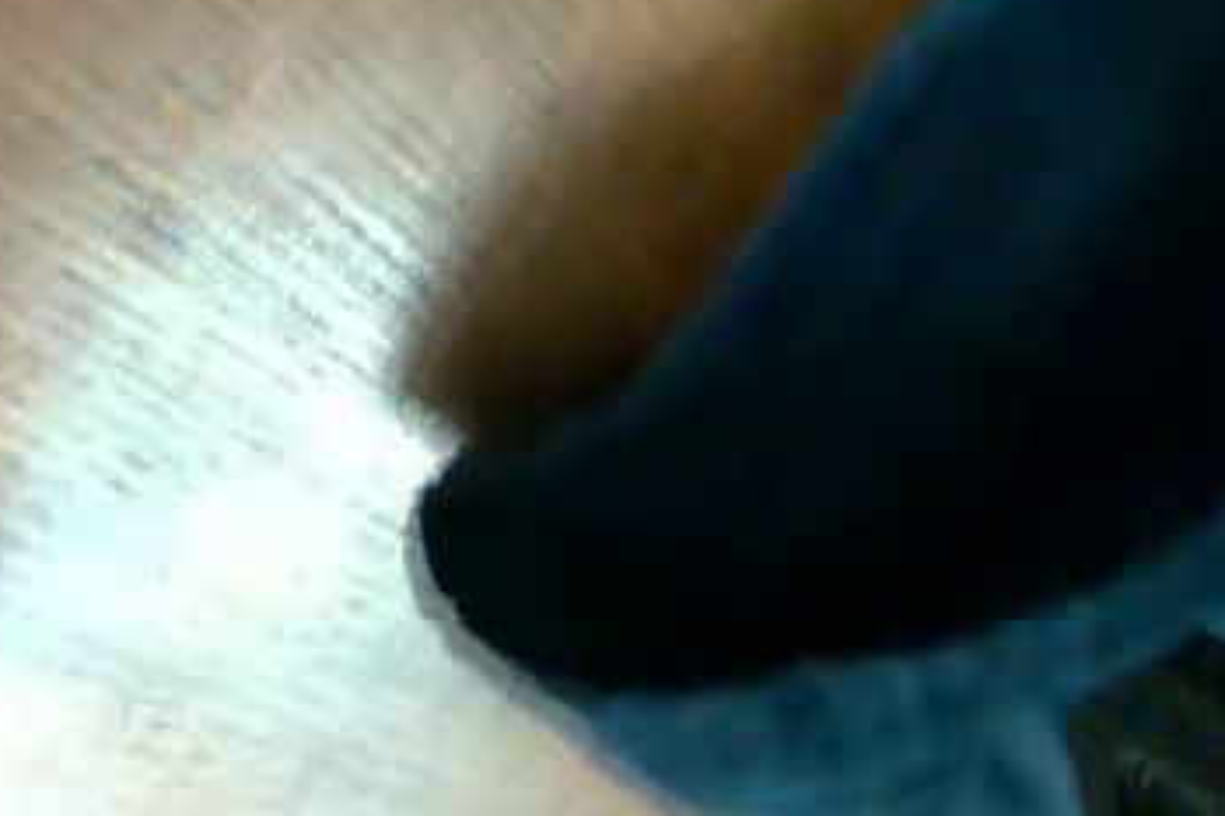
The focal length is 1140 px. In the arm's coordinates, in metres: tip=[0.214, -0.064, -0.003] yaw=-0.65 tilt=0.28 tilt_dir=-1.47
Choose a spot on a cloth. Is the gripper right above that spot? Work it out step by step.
Cloth: pixel (1142, 365)
Spot straight below the gripper: (495, 628)
Error right in the picture ≈ 0.054 m
Error up in the picture ≈ 0.021 m
Picture right, in the arm's axes = (cos(yaw), sin(yaw)) = (cos(-0.65), sin(-0.65)) = (0.796, -0.605)
Picture up, in the arm's axes = (-sin(yaw), cos(yaw)) = (0.605, 0.796)
Move = error right × picture right + error up × picture up = 0.054 × (0.796, -0.605) + 0.021 × (0.605, 0.796) = (0.056, -0.016) m
Target = tip + move = (0.214, -0.064) + (0.056, -0.016) = (0.270, -0.080) m
Distance to move = √(0.056² + (-0.016)²) = 0.058 m
Lined up (within 0.02 m)? 0.058 ≥ 0.02, so no
